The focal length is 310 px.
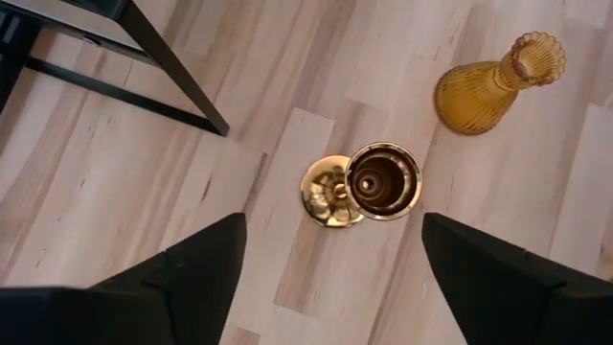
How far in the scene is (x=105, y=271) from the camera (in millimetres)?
274

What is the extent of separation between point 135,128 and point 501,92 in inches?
12.60

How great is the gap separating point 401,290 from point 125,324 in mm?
274

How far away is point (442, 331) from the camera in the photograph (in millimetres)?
280

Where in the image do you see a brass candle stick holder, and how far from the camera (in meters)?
(369, 182), 0.136 meters

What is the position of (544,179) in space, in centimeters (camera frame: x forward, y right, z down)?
(29.7, 22.8, 0.4)

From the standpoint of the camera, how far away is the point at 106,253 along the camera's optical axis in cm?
27.5

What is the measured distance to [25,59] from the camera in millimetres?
288

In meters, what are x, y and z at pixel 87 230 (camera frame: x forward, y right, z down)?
(0.276, -0.199, 0.049)

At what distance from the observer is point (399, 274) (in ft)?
0.930

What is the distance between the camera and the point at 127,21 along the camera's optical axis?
11.8 centimetres

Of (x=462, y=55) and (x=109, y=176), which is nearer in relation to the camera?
(x=109, y=176)

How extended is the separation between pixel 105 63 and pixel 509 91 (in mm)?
357

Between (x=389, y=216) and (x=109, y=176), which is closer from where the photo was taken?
(x=389, y=216)

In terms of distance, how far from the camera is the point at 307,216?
28.6cm

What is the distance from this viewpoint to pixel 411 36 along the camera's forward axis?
30.6 centimetres

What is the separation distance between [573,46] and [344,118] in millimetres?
247

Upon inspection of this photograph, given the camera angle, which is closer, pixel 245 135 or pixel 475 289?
pixel 475 289
